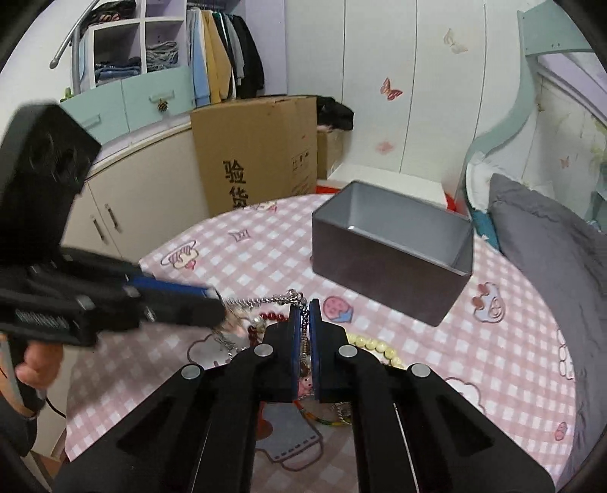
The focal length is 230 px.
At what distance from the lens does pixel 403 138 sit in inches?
44.63

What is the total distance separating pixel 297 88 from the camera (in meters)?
1.17

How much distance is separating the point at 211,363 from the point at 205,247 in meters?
0.15

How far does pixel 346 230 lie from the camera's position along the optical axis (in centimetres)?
18.1

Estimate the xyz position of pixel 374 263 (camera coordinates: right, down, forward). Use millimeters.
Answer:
(58, 13, 182)

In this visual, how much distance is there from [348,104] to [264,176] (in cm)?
75.3

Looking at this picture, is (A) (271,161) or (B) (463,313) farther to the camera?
(A) (271,161)

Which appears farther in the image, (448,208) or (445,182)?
(445,182)

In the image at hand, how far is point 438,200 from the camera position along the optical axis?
1.00 metres

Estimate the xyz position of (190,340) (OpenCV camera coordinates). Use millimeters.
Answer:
(-96, 80, 174)

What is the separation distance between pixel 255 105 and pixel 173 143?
1.294 feet

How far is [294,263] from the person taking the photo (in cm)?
24.6

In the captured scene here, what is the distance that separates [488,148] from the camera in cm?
89.3

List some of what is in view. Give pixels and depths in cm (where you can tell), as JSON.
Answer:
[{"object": "pale yellow bead bracelet", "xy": [376, 347]}, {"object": "cardboard carton", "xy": [262, 152], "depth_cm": 75.9}, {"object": "silver chain", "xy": [266, 300]}, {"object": "round table", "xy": [512, 341]}, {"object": "open grey tin box", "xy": [395, 262], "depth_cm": 16.9}]

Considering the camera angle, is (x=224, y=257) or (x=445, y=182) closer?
(x=224, y=257)

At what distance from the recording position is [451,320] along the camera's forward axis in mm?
182

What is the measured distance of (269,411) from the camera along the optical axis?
0.436ft

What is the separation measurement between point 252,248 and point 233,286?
0.194ft
